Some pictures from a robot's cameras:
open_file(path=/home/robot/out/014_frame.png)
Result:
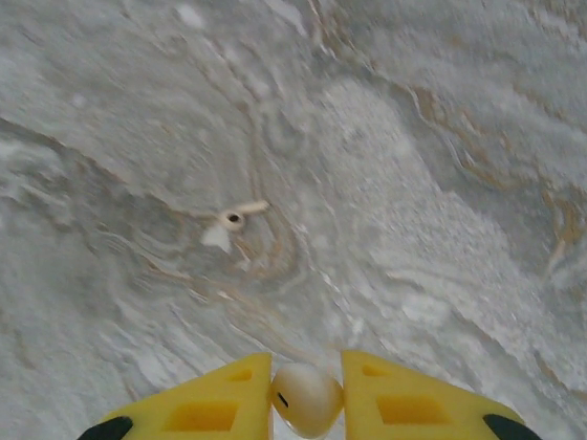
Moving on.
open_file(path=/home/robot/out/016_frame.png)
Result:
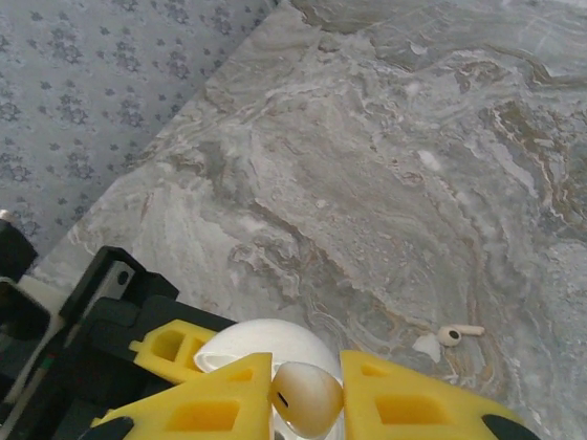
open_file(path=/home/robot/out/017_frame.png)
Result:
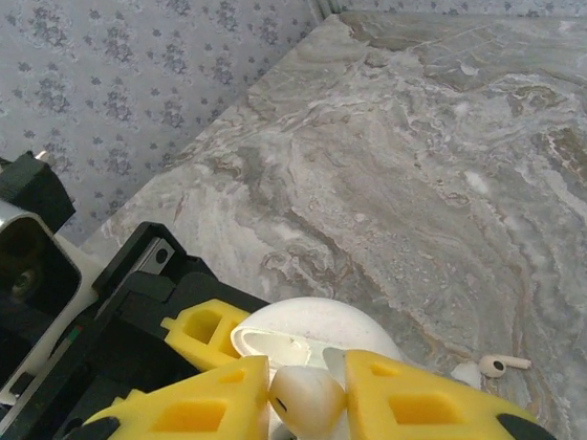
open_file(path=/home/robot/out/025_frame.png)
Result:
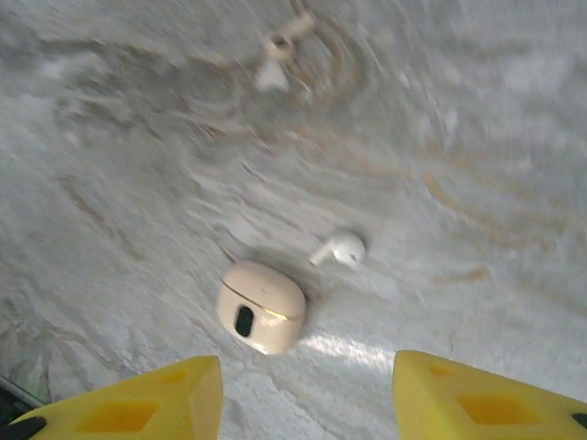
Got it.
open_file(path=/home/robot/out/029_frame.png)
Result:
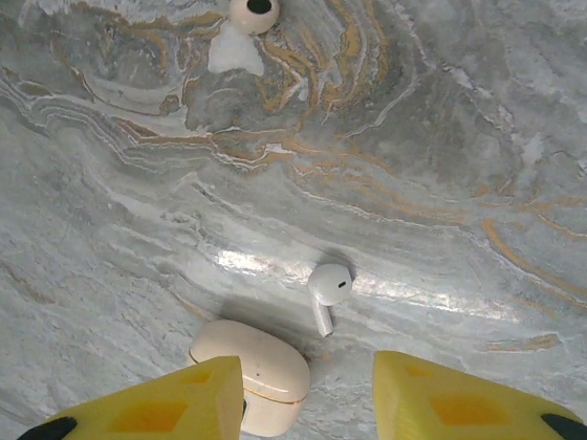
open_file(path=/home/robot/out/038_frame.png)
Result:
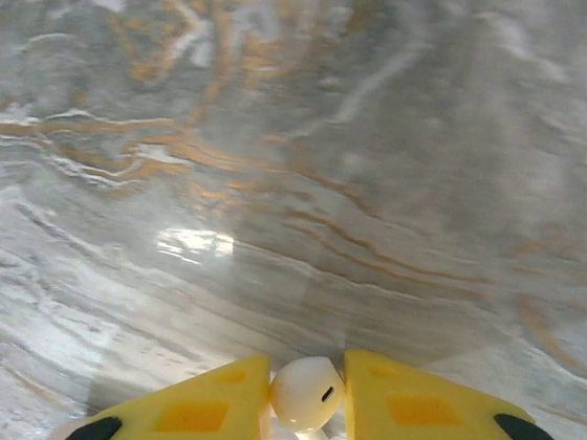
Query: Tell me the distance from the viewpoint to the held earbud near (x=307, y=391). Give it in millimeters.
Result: 88
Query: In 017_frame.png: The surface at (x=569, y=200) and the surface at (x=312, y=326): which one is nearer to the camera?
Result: surface at (x=312, y=326)
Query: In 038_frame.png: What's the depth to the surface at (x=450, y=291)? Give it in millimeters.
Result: 82
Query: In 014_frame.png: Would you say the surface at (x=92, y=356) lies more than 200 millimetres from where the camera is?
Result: Yes.
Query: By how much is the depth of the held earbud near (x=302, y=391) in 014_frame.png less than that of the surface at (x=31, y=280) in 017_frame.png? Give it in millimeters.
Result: 26
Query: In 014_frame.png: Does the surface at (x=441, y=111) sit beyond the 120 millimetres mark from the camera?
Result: Yes.
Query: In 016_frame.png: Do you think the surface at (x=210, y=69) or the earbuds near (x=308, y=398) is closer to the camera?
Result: earbuds near (x=308, y=398)
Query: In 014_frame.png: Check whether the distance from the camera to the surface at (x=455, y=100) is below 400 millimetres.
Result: Yes.
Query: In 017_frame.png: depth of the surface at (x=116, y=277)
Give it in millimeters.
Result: 154
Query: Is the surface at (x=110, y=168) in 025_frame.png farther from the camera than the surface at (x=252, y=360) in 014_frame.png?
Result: Yes.
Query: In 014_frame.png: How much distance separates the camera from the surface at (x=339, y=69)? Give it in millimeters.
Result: 265
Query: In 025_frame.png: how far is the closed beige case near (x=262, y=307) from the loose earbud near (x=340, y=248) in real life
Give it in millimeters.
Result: 52
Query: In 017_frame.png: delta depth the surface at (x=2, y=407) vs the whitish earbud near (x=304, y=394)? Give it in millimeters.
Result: 46
